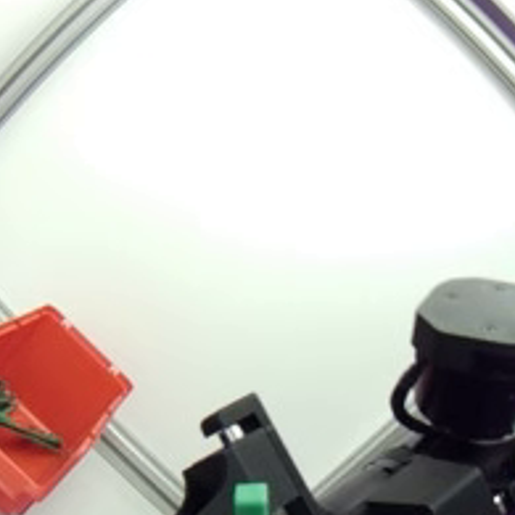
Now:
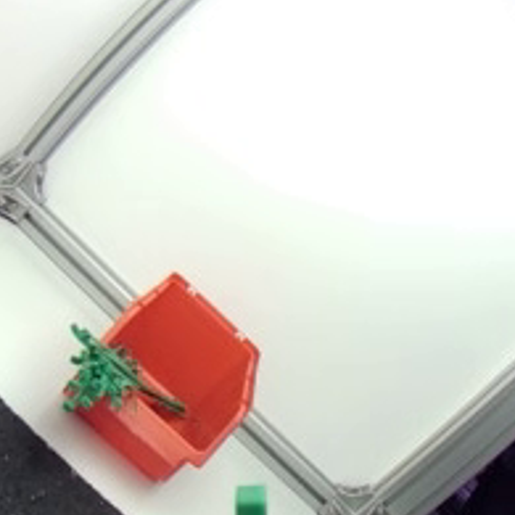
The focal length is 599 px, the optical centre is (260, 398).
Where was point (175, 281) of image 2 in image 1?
[48, 313]
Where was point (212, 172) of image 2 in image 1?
[99, 204]
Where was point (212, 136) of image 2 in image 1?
[100, 167]
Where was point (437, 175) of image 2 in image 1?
[328, 202]
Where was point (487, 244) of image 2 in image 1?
[383, 272]
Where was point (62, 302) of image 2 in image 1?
out of view
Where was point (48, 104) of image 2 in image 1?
out of view
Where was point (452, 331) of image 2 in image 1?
[347, 365]
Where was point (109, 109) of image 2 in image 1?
[4, 142]
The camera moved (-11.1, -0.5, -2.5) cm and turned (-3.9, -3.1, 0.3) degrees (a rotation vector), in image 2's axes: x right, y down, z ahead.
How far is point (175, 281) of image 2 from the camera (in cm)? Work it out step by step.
Match in image 1: (48, 313)
Lens distortion: too large to triangulate
Depth by eye: about 69.5 cm
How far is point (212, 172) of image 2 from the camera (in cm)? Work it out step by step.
Match in image 1: (99, 204)
Lens distortion: too large to triangulate
Depth by eye: about 76.9 cm
